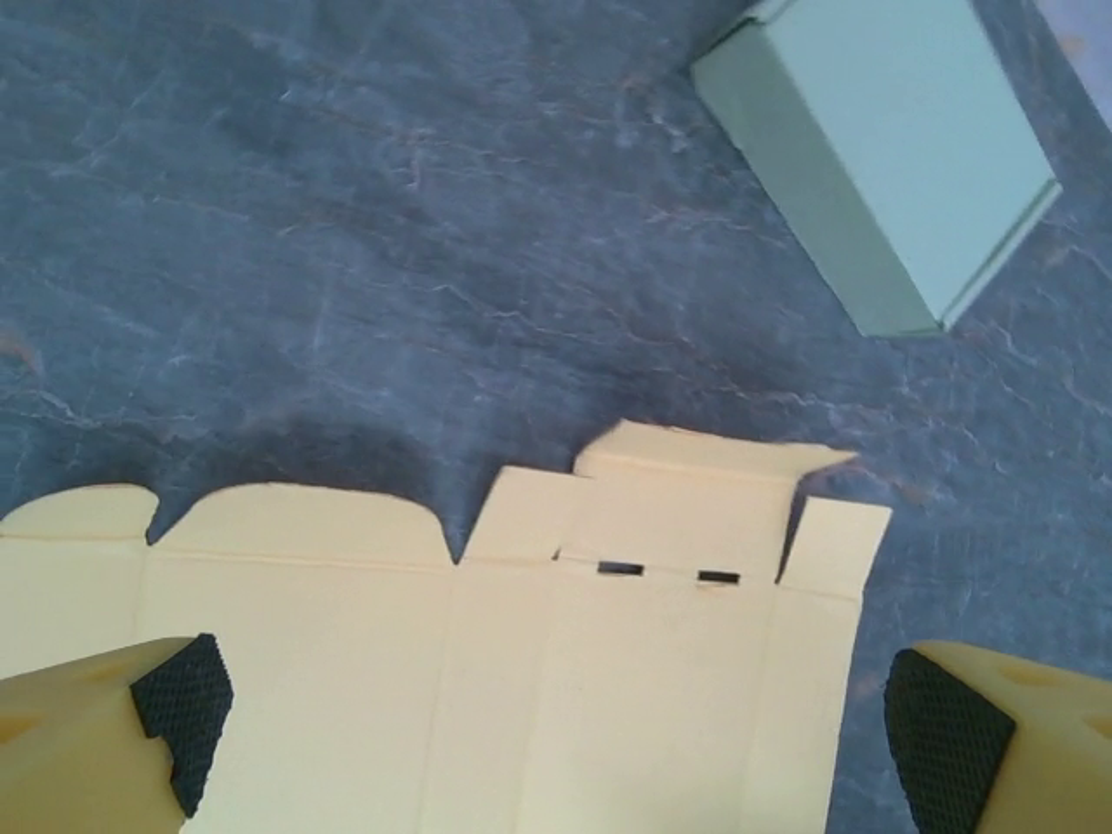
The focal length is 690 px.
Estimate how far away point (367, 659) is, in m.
0.24
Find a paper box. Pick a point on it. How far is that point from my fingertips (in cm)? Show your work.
Where the fingertips would meet: pixel (556, 671), depth ≈ 9.4 cm
Paper box: pixel (874, 117), depth ≈ 26.6 cm
Ahead = object depth − fingertip depth = 26.6 − 9.4 = 17.2 cm
Right of the fingertips ≈ 12.7 cm
Down from the fingertips ≈ -15.3 cm
Straight-line distance = √(ahead² + right² + down²) = √(17.2² + 12.7² + (-15.3)²) = 26.3 cm
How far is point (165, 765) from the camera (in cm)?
8.1
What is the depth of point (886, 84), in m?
0.27
